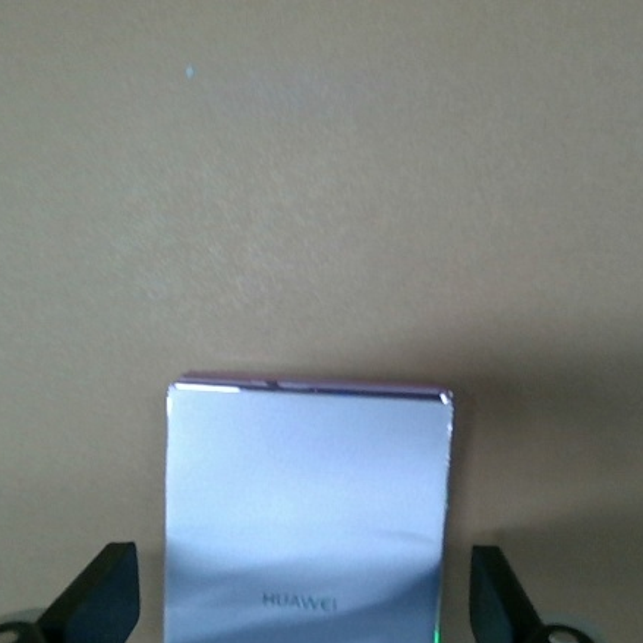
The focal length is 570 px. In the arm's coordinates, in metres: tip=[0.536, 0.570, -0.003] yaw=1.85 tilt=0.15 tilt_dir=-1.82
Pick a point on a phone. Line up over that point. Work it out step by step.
Phone: pixel (306, 487)
Where the gripper would land: (310, 560)
Error right in the image ≈ 0.002 m
Error up in the image ≈ 0.025 m
Image right, in the arm's axes = (cos(yaw), sin(yaw)) = (cos(1.85), sin(1.85)) = (-0.276, 0.961)
Image up, in the arm's axes = (-sin(yaw), cos(yaw)) = (-0.961, -0.276)
Move = error right × image right + error up × image up = 0.002 × (-0.276, 0.961) + 0.025 × (-0.961, -0.276) = (-0.025, -0.005) m
Goal = tip + move = (0.536, 0.570) + (-0.025, -0.005) = (0.511, 0.565) m
Length of the move = √((-0.025)² + (-0.005)²) = 0.025 m
Lined up before the move (within 0.02 m)? 0.025 ≥ 0.02, so no
